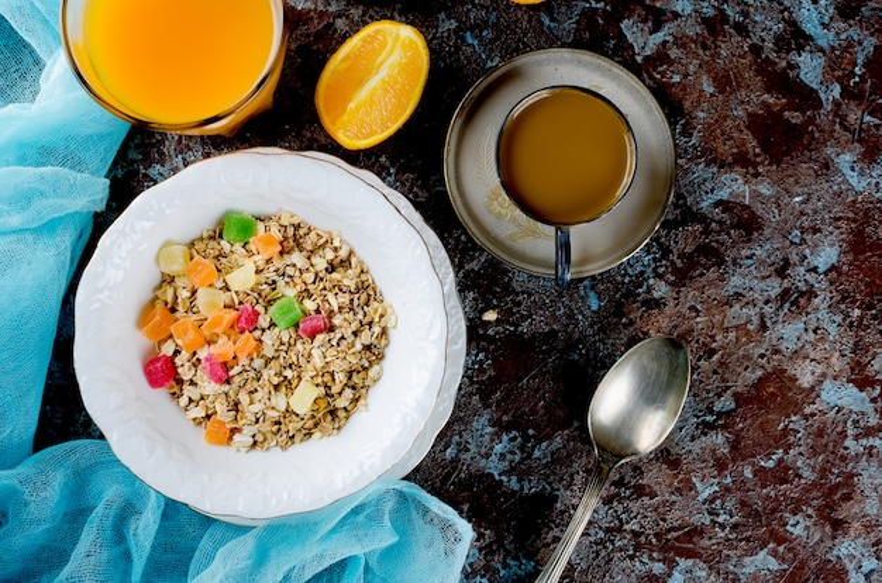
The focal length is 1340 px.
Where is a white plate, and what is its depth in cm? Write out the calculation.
Location: (157, 413)
Opposite edges: (83, 399), (436, 278)
Size in pixels = √((436 − 83)² + (399 − 278)²) = 373 px
Actual size ≈ 19.2 cm
Depth = focal length × actual size ÷ size in pixels = 1340 × 19.2 ÷ 373 = 69.0 cm
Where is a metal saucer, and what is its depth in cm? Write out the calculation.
Location: (503, 213)
Opposite edges: (447, 140), (672, 187)
Size in pixels = √((672 − 447)² + (187 − 140)²) = 230 px
Actual size ≈ 12.5 cm
Depth = focal length × actual size ÷ size in pixels = 1340 × 12.5 ÷ 230 = 72.8 cm
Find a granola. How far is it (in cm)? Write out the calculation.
Location: (286, 355)
Opposite edges: (233, 445), (326, 231)
Size in pixels = √((326 − 233)² + (445 − 231)²) = 233 px
Actual size ≈ 12.3 cm
Depth = focal length × actual size ÷ size in pixels = 1340 × 12.3 ÷ 233 = 70.7 cm
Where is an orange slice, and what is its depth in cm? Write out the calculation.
Location: (372, 83)
Opposite edges: (336, 138), (410, 26)
Size in pixels = √((410 − 336)² + (138 − 26)²) = 134 px
Actual size ≈ 7.2 cm
Depth = focal length × actual size ÷ size in pixels = 1340 × 7.2 ÷ 134 = 72.0 cm
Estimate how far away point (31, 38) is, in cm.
72.6
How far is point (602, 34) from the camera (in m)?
0.745
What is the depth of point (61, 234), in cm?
72.9
